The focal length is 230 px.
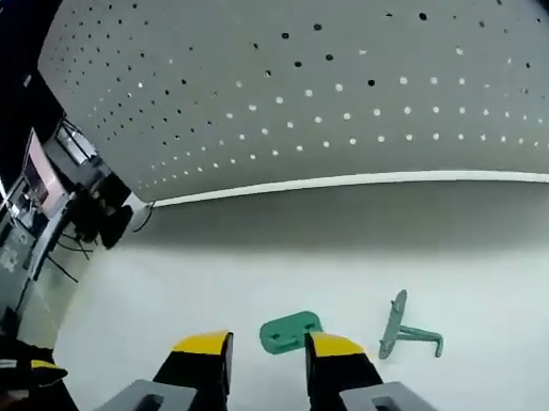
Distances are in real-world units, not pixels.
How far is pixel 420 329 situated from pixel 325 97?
182 millimetres

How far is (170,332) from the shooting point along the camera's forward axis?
0.583ft

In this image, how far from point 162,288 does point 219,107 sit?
20.4cm

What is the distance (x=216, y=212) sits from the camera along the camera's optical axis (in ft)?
0.913

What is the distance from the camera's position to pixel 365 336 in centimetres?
12.1

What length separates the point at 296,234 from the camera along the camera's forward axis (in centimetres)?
20.5

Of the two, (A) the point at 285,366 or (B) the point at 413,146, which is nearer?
(A) the point at 285,366

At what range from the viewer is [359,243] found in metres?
0.173

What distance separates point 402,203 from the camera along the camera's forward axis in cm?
18.2

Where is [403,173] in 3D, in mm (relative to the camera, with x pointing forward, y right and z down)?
(202, 130, -35)

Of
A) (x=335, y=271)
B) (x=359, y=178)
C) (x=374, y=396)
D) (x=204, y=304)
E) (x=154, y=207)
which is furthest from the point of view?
(x=154, y=207)

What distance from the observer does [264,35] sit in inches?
5.28

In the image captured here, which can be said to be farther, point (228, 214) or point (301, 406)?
point (228, 214)

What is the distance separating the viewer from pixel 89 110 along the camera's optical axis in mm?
219

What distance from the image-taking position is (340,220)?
19.7cm

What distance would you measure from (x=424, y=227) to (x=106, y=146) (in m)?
0.417

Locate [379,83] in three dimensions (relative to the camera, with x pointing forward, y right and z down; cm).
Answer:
(14.0, 7.9, -9.4)

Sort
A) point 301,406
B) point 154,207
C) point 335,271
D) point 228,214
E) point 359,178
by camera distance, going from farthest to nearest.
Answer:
point 154,207 → point 228,214 → point 359,178 → point 335,271 → point 301,406

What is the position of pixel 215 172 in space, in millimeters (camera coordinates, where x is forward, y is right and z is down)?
(265, -71, -41)

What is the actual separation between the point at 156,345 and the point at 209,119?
0.770 ft

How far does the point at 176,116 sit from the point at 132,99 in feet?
0.209

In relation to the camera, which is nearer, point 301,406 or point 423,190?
point 301,406

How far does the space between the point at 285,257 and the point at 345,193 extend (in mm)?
87
